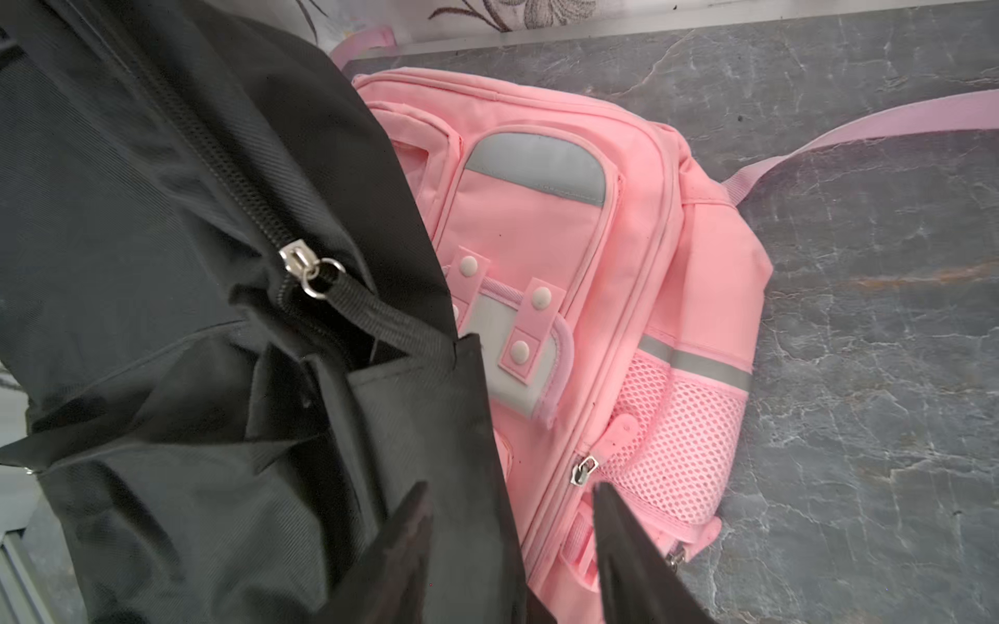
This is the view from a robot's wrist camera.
Would you say the pink backpack at (622, 270) is less than 0.32 metres from the gripper's fingertips? Write 1 for yes and 0 for no. Answer: 1
How far is the metal zipper slider at (583, 467) displaced sideways from the gripper fingers? No need to be exact. Answer: Right by 0.04 metres
what's the forward distance to the metal zipper slider at (583, 467) from the fingertips along the gripper's axis
No need to be exact. Answer: 0.07 metres
